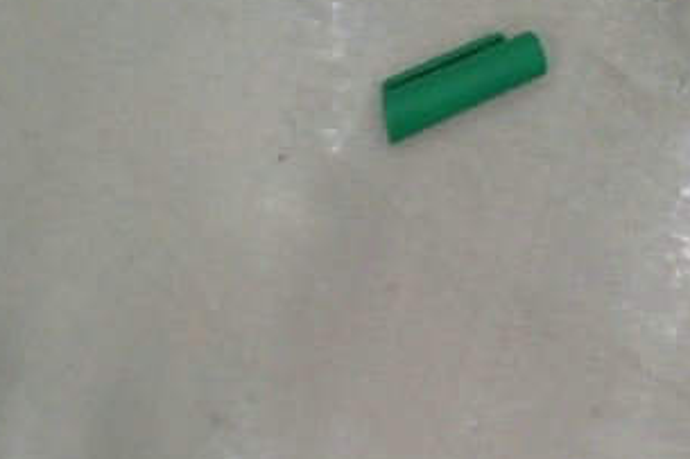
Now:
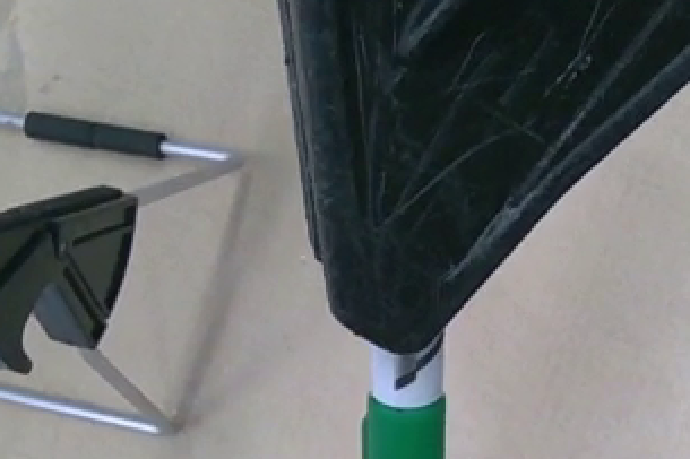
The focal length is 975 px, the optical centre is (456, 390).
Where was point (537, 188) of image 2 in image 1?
moved
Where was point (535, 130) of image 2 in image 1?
moved
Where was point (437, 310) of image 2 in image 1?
moved
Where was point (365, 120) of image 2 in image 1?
moved
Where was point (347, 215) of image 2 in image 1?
moved
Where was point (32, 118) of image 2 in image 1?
out of view
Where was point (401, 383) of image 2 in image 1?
moved
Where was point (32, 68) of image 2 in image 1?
out of view
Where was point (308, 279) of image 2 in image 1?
out of view
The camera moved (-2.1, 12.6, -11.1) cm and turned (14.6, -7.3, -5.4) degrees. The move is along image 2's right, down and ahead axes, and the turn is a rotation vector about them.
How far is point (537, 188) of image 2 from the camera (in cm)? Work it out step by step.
In image 1: it moved, so can't triangulate
Depth by eye ≈ 10.9 cm
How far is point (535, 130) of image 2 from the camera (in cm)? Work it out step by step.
In image 1: it moved, so can't triangulate
Depth by eye ≈ 10.6 cm
